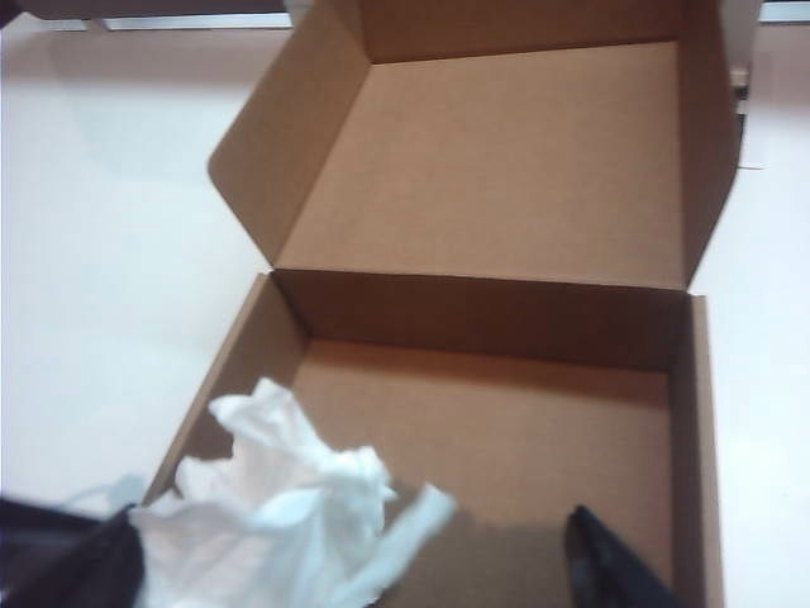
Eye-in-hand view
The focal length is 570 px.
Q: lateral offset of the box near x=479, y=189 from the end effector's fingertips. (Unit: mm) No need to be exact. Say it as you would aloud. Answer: right thirty-eight millimetres
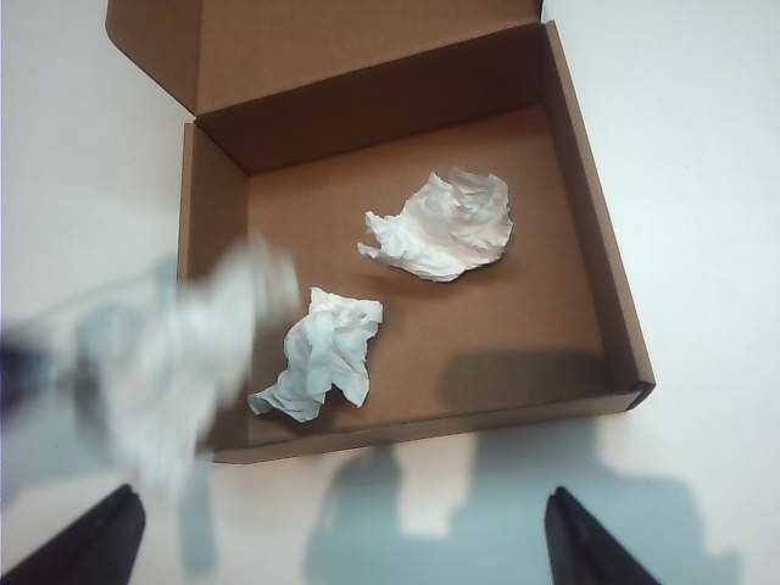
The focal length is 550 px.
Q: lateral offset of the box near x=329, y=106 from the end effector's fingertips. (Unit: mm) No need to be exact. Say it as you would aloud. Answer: left thirty-four millimetres
